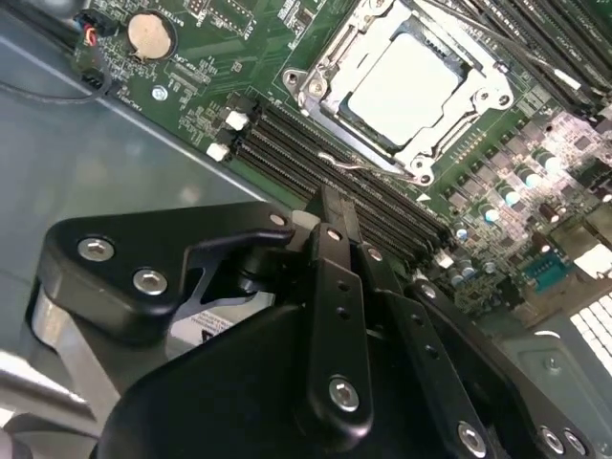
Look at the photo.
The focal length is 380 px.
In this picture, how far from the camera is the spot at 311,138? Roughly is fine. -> About 21 centimetres
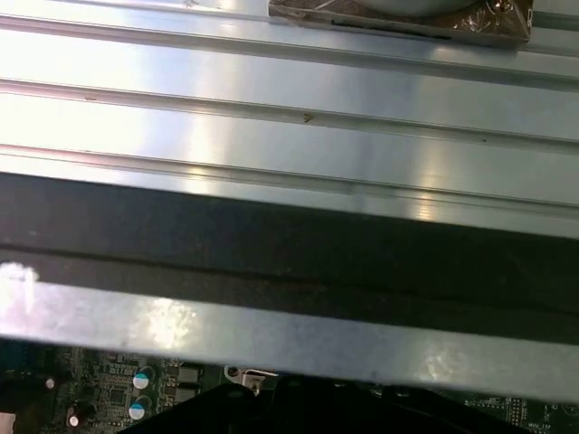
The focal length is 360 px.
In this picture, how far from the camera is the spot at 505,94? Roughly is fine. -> About 23 centimetres
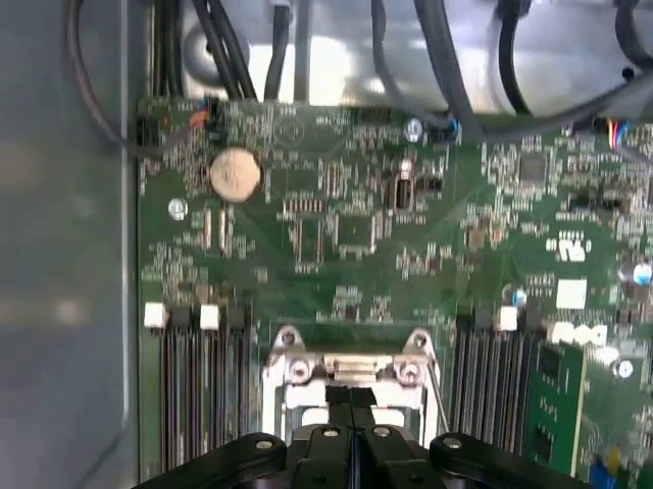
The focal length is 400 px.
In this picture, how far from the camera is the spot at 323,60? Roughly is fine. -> About 18 centimetres
